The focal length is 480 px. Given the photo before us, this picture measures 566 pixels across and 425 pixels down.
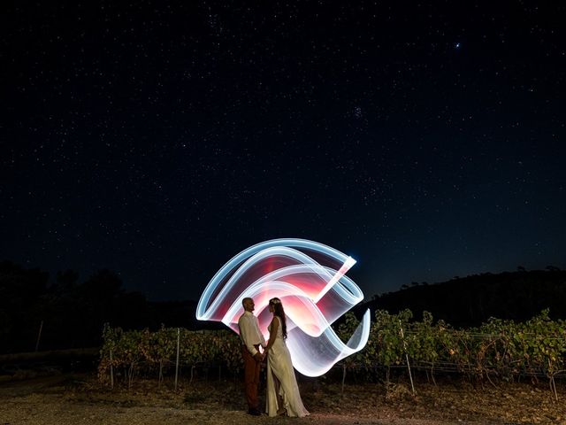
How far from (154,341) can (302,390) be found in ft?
14.7

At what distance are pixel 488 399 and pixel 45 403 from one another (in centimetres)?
878

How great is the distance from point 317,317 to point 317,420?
249 cm

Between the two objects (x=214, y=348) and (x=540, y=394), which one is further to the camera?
(x=214, y=348)

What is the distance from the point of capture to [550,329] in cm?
1034

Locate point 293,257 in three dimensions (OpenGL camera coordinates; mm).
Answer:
(221, -968, -10336)

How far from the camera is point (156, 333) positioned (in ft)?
42.0

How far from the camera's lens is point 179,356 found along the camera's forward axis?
1281cm

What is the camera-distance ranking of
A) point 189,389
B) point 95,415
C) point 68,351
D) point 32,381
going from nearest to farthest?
1. point 95,415
2. point 189,389
3. point 32,381
4. point 68,351

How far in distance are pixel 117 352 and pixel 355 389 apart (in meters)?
6.28

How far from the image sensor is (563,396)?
961 cm

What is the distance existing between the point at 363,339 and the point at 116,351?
21.9ft

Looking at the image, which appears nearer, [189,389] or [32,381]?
[189,389]

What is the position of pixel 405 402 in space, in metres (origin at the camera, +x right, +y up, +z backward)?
(2.34, -3.63, -9.12)

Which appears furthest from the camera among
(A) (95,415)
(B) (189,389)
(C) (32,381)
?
(C) (32,381)

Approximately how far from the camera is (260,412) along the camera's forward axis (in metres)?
7.99

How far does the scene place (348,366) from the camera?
11.3m

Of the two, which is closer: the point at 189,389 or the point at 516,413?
the point at 516,413

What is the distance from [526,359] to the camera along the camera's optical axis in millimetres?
10539

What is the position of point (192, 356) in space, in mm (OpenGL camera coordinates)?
(-2419, -3834, -12719)

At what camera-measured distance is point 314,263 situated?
9.94m

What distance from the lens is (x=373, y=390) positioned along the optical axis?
10.5 meters

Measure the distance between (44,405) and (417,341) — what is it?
26.1ft
